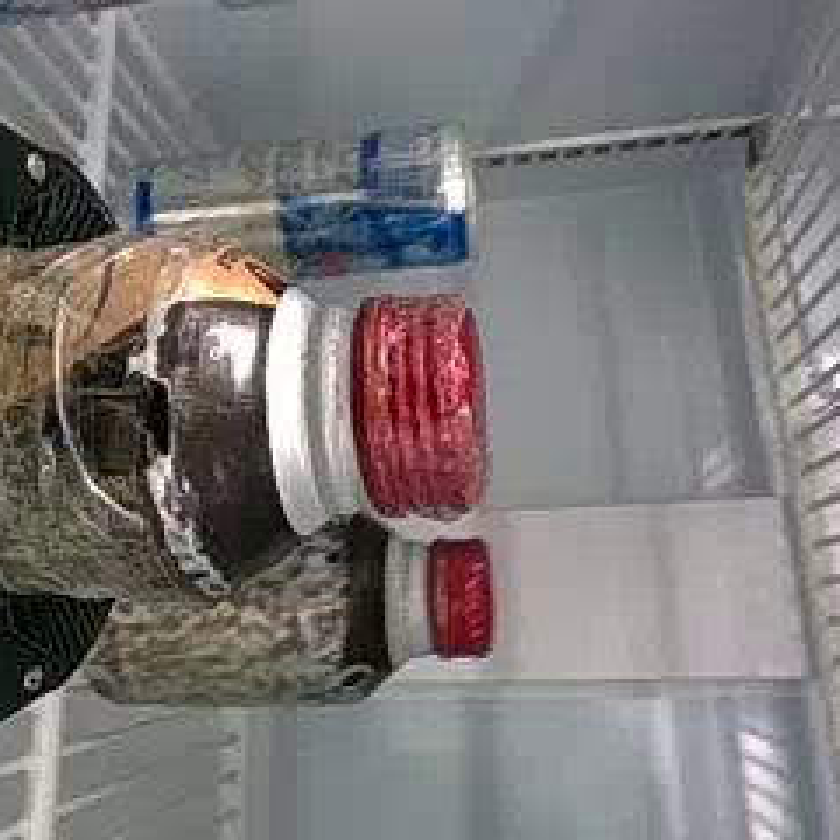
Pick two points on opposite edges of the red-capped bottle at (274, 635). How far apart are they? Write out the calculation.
True size ~ 12.8 cm
Edges: (101, 695), (489, 562)
Size in the image = sqrt((489 - 101)**2 + (695 - 562)**2) = 410 px
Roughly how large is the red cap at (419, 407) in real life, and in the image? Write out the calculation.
True size ~ 3.6 cm
Edges: (413, 300), (426, 516)
Size in the image = sqrt((426 - 413)**2 + (516 - 300)**2) = 216 px
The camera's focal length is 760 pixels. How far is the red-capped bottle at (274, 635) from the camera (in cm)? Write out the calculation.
Depth = focal length * true size / size in the image = 760 * 12.8 / 410 = 23.7 cm
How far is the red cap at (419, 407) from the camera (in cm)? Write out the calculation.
Depth = focal length * true size / size in the image = 760 * 3.6 / 216 = 12.7 cm
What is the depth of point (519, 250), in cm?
43.6
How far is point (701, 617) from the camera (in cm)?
35.8
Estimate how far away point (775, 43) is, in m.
0.334
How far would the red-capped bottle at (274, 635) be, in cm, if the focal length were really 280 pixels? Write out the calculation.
Depth = focal length * true size / size in the image = 280 * 12.8 / 410 = 8.7 cm
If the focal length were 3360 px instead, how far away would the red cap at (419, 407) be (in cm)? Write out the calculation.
Depth = focal length * true size / size in the image = 3360 * 3.6 / 216 = 56.0 cm
